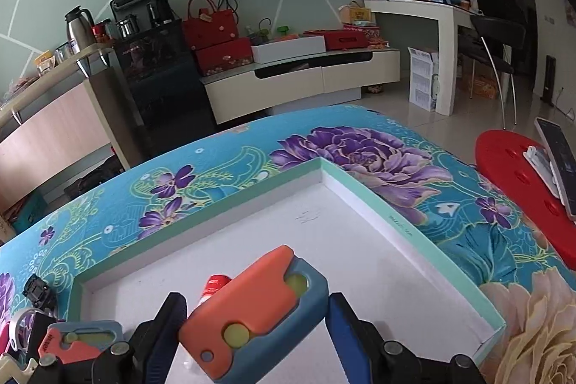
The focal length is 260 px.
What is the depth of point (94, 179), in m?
0.982
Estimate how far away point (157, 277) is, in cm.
23.3
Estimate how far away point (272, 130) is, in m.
0.369
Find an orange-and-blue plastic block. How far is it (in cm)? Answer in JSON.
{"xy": [254, 322], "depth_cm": 10.1}
